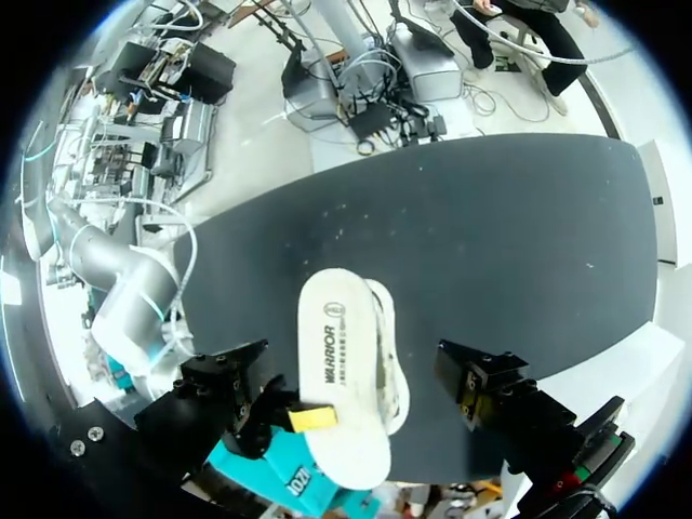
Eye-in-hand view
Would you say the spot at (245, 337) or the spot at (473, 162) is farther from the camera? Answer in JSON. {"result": "spot at (245, 337)"}
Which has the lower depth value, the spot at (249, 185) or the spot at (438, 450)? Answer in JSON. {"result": "spot at (438, 450)"}
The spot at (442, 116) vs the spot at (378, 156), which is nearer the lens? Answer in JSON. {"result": "spot at (378, 156)"}
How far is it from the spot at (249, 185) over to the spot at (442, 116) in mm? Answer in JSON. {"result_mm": 1173}
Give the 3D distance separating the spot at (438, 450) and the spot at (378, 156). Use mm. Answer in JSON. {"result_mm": 532}
